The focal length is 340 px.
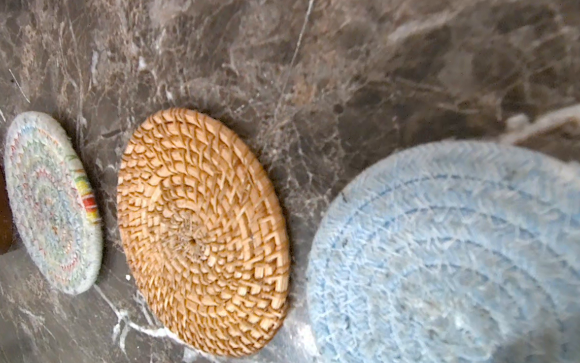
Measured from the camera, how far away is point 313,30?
10.9cm

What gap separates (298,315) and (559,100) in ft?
0.35

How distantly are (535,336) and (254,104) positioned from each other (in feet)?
0.36

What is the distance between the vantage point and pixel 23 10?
21.0cm

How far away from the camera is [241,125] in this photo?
0.439 feet

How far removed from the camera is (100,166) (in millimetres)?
196

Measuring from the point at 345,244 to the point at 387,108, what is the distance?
0.04 meters

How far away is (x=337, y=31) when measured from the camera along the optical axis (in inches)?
4.13

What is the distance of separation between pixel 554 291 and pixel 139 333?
208 mm

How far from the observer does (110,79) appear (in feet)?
0.58

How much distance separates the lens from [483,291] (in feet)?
0.28

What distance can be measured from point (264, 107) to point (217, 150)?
0.081ft

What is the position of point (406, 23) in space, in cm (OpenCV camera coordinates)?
(3.3, -4.1, 9.3)

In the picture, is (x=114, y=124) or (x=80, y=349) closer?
(x=114, y=124)

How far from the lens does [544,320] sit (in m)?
0.08

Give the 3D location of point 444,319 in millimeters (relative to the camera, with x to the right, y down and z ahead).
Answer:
(45, 37, 94)

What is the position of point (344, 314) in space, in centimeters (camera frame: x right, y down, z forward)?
(1.9, 4.3, 11.5)

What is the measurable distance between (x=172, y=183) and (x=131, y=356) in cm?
12.8

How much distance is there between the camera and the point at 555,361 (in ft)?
0.26

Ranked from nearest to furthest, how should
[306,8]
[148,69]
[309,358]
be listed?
1. [306,8]
2. [309,358]
3. [148,69]

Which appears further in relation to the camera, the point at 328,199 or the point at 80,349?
the point at 80,349

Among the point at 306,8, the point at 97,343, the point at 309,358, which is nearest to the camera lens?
the point at 306,8

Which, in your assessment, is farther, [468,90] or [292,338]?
[292,338]
